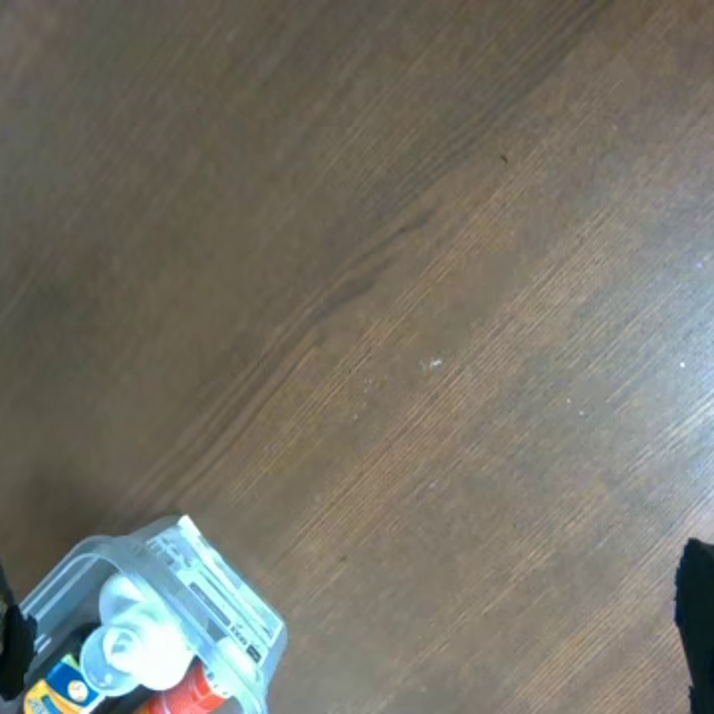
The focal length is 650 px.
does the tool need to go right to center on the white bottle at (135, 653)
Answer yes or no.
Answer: no
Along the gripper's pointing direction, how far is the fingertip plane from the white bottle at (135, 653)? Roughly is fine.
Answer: 0.18 meters
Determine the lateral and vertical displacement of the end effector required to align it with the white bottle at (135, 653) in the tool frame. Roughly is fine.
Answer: left 0.10 meters / down 0.22 meters
